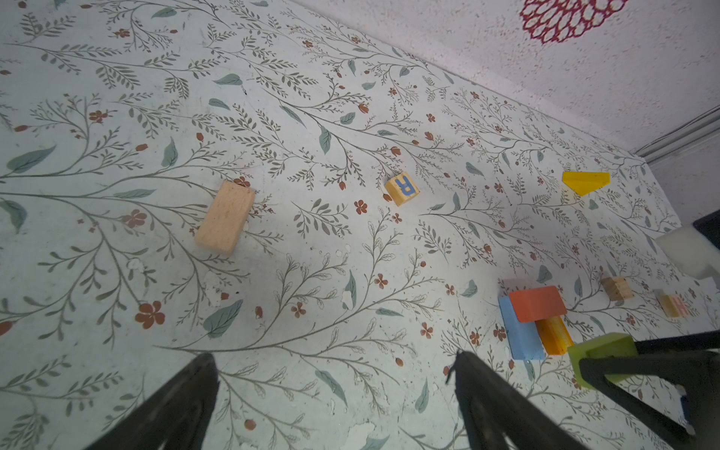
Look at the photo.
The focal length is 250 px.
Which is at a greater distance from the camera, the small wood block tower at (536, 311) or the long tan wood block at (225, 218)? That's the small wood block tower.
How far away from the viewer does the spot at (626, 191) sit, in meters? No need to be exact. About 0.50 m from the camera.
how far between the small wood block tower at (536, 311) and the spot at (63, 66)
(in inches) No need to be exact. Approximately 21 in.
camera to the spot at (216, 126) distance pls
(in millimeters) Close to 269 mm.
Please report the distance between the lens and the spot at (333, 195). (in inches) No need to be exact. The spot at (333, 195) sits about 11 in away.
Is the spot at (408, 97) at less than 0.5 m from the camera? yes
